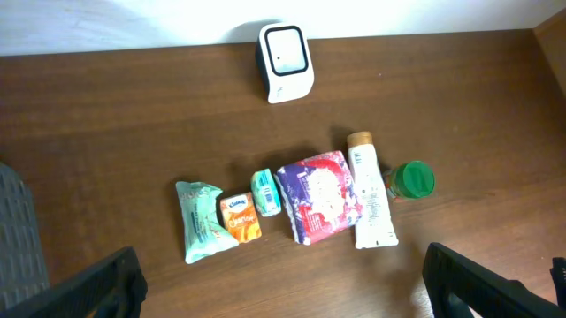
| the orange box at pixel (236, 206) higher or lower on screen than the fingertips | higher |
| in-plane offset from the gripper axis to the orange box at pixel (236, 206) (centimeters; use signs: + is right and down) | (-7.8, 20.6) |
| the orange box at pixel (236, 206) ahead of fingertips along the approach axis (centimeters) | 32.2 |
